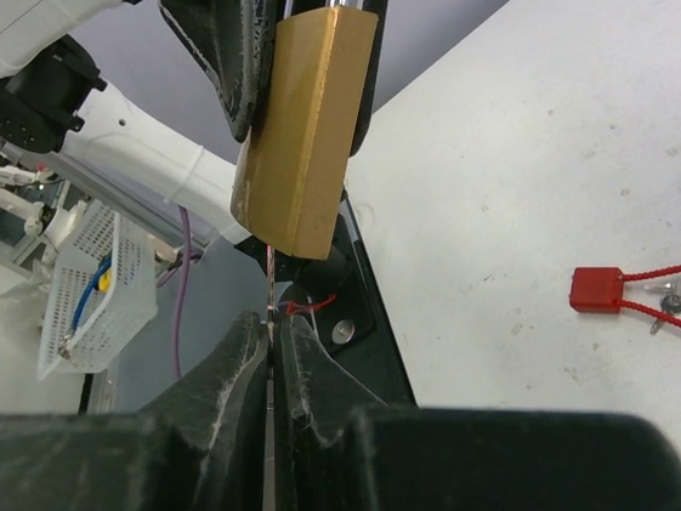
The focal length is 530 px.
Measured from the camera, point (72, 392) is 2557 millimeters away.
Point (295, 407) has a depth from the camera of 81 millimeters.
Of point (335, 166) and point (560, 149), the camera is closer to point (335, 166).
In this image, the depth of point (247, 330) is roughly 124 millimeters.
